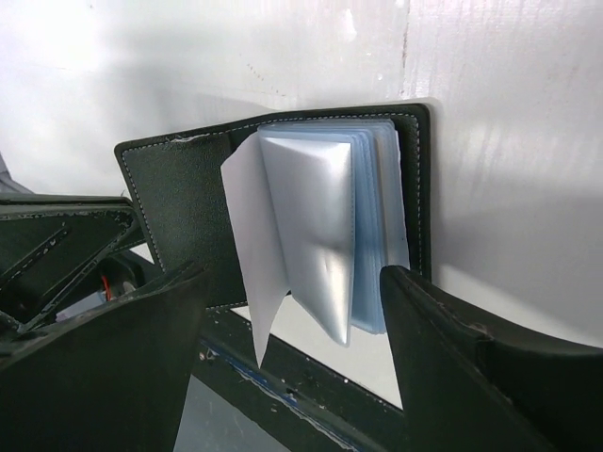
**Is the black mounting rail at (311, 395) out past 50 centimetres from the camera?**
No

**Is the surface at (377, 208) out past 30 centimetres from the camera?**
No

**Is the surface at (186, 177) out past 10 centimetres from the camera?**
Yes

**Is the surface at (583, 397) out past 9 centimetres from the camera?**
No

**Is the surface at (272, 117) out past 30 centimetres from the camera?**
No

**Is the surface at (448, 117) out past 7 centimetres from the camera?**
Yes

